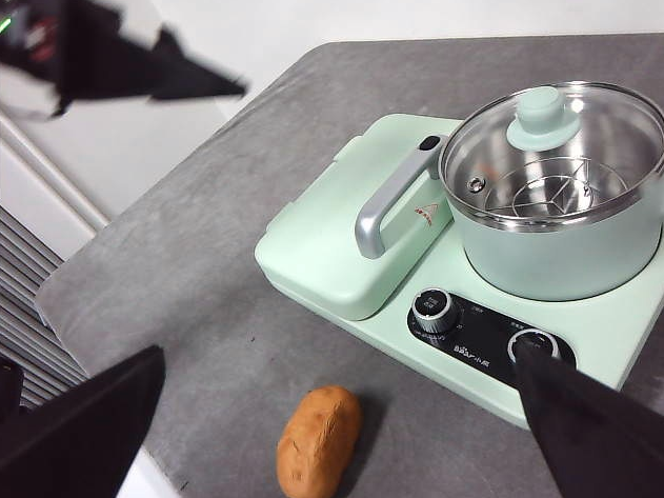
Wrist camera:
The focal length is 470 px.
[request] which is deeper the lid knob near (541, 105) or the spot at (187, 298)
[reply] The spot at (187, 298).
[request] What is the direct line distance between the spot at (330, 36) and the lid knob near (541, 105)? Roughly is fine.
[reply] 81 centimeters.
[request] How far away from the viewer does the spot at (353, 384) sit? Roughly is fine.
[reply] 45 centimeters.
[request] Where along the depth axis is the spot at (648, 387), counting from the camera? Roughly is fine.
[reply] 35 centimeters.
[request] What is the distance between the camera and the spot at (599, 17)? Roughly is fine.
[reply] 66 centimeters.
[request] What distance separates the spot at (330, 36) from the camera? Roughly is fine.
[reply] 103 centimeters.
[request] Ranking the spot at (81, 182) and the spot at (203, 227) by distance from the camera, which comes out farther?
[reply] The spot at (81, 182).
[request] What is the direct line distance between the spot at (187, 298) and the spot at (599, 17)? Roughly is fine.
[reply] 69 centimeters.
